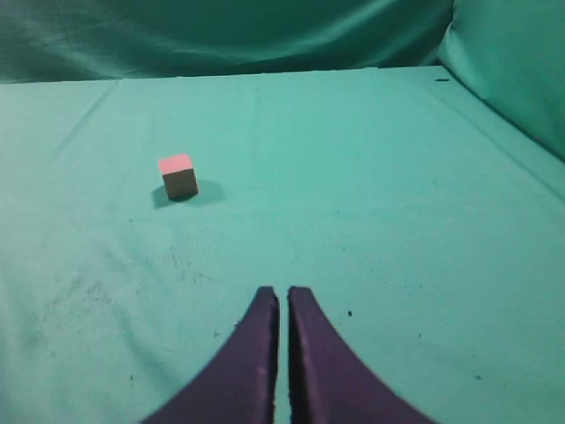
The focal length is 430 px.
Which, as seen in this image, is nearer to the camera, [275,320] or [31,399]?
[275,320]

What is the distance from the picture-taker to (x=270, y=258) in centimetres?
35.2

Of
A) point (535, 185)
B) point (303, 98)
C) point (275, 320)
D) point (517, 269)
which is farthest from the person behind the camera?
point (303, 98)

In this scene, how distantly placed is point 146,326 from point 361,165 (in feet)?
0.87

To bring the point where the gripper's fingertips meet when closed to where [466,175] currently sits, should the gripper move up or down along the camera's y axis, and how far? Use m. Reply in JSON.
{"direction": "up", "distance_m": 0.046}

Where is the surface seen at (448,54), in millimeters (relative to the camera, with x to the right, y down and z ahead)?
(241, -208, 642)

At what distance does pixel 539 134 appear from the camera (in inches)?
18.47

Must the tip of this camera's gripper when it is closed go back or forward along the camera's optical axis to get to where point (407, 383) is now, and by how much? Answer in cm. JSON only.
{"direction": "forward", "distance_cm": 13.8}

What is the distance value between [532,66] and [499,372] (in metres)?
0.35

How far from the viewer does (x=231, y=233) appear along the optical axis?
381 millimetres

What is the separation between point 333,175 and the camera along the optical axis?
17.56 inches

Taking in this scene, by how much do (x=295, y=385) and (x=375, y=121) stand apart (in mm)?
480

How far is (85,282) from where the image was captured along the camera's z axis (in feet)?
1.13

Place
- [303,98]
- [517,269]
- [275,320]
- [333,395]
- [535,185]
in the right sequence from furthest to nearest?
[303,98], [535,185], [517,269], [275,320], [333,395]

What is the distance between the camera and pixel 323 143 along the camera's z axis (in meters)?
0.50

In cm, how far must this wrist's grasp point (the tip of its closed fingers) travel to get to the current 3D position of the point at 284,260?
23.1

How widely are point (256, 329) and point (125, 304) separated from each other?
0.26 metres

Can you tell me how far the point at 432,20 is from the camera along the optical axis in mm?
640

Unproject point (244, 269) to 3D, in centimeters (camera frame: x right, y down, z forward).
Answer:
(-3.2, 5.9, 34.4)

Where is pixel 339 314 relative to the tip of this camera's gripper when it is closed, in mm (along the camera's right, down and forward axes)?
(40, 58, 182)

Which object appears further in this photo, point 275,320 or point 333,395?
point 275,320

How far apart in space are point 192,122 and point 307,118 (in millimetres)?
152

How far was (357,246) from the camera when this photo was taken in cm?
35.8

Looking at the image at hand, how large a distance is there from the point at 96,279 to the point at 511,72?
19.19 inches

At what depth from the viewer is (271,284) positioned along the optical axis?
1.080 ft

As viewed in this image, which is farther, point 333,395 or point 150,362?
point 150,362

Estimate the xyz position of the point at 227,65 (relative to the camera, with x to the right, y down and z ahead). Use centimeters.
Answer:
(-9.1, -20.7, 69.0)
